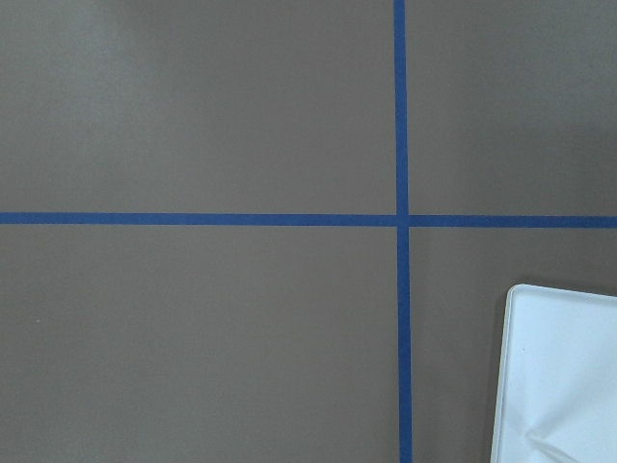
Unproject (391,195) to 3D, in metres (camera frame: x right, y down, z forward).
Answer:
(0.071, -0.033, 0.384)

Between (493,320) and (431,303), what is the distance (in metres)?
0.05

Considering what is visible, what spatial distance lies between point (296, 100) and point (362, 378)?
0.24 metres

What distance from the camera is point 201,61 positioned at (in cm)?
40.6

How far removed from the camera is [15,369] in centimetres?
38.0

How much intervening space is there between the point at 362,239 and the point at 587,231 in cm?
18.8

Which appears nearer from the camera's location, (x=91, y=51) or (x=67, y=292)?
(x=67, y=292)

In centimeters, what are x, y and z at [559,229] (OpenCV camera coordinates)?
(21.0, -0.4, 37.5)

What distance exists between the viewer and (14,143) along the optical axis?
404 mm

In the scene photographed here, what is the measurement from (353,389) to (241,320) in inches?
4.25

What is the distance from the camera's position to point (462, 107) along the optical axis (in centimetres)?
39.1

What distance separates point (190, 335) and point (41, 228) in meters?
0.16

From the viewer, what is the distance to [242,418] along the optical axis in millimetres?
368

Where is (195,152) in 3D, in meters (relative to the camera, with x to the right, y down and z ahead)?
(-0.100, -0.072, 0.396)

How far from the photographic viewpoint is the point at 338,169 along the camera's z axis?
0.39 metres

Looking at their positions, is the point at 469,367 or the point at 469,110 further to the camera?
the point at 469,110

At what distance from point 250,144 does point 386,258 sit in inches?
6.07

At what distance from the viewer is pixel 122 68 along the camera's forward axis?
16.07 inches

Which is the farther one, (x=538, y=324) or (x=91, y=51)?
(x=91, y=51)

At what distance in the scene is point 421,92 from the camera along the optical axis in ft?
1.29

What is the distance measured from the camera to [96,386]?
37.5 centimetres
